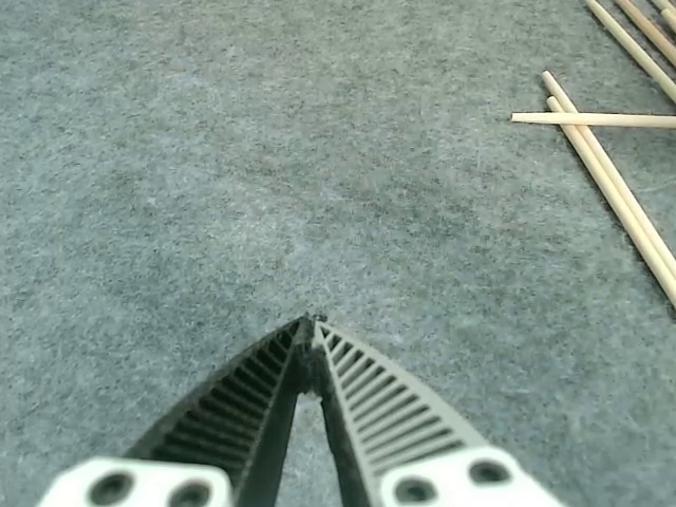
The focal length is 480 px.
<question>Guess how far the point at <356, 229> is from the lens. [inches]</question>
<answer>8.9</answer>
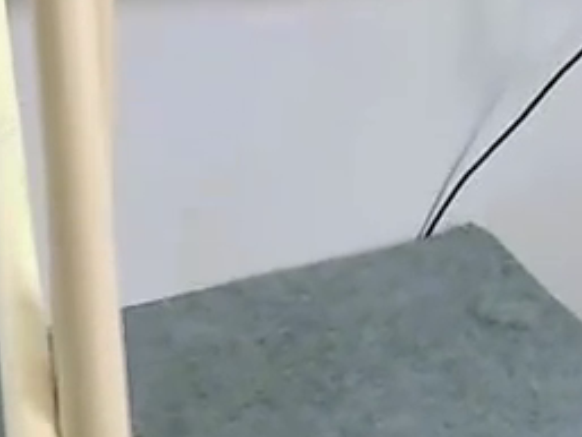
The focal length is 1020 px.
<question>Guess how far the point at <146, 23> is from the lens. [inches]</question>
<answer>19.5</answer>
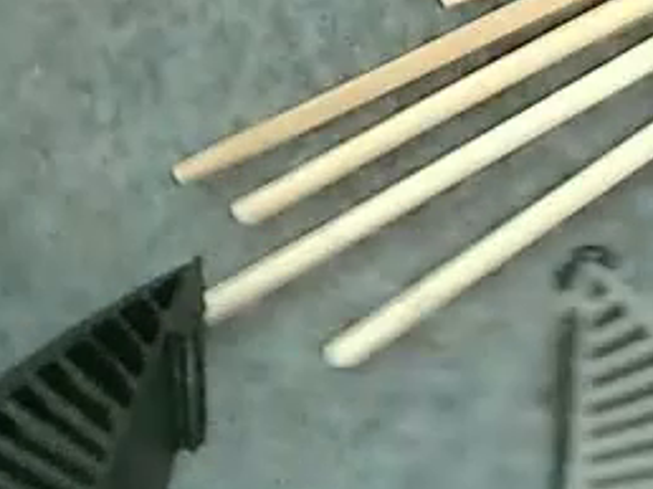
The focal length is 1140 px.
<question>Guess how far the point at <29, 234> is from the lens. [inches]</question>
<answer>10.8</answer>
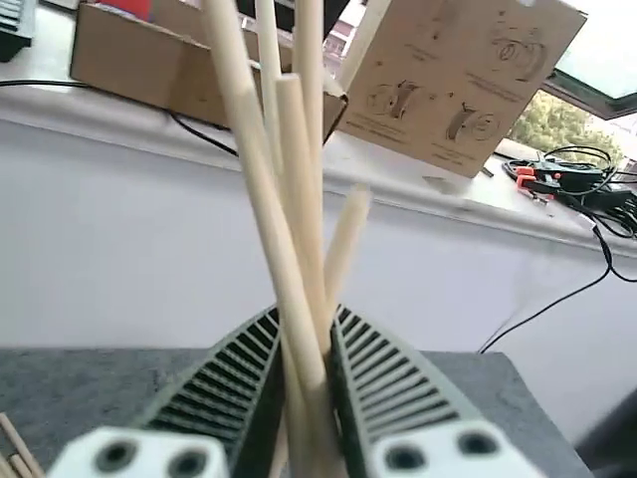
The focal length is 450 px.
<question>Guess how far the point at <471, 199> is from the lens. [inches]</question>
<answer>17.8</answer>
